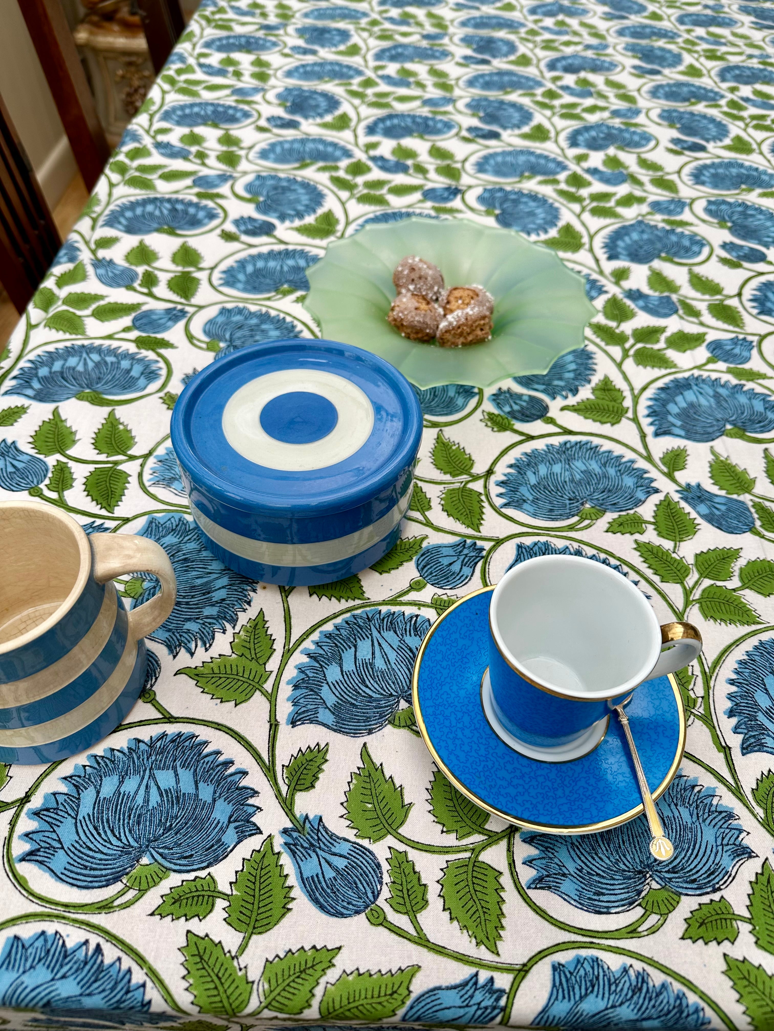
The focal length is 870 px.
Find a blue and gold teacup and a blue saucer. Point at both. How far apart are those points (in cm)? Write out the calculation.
Blue and gold teacup: pixel (572, 654), depth ≈ 40.4 cm
Blue saucer: pixel (519, 774), depth ≈ 37.1 cm
Offset in the image plane ≈ 5.5 cm
Depth offset = 40.4 - 37.1 = 3.3 cm
Straight-line distance = sqrt(offset in the image plane^2 + depth offset^2) = sqrt(5.5^2 + 3.3^2) = 6.4 cm
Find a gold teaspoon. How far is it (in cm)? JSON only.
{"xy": [647, 798], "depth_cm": 36.4}
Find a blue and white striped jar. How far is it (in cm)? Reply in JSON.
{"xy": [297, 459], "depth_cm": 42.5}
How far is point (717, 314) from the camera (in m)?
0.64
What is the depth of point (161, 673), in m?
0.42
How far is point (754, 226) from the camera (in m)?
0.73
